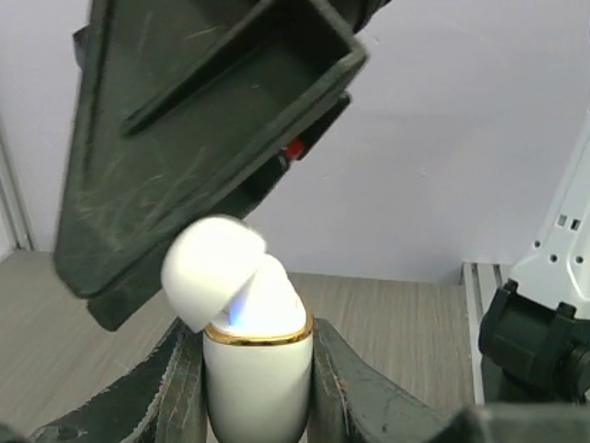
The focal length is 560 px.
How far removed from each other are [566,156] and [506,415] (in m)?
0.77

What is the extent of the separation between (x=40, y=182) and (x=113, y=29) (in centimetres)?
84.5

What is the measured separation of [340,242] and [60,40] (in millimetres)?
488

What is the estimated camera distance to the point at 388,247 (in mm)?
813

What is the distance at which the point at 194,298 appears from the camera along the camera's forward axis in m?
0.11

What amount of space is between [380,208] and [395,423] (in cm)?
72.3

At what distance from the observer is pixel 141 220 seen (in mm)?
118

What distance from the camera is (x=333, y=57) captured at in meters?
0.13

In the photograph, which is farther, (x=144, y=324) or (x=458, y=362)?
(x=144, y=324)

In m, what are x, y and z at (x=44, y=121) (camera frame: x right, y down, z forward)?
(-0.380, -0.152, 0.840)

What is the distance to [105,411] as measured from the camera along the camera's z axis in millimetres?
80

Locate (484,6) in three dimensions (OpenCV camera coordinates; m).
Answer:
(0.216, -0.245, 0.663)

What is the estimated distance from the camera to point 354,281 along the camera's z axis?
772 mm

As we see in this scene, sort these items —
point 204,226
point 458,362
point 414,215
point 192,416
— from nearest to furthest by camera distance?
1. point 192,416
2. point 204,226
3. point 458,362
4. point 414,215

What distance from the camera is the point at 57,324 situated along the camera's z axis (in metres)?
0.70

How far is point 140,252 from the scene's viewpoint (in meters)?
0.12

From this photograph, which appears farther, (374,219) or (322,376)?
(374,219)

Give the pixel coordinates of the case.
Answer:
[256, 392]
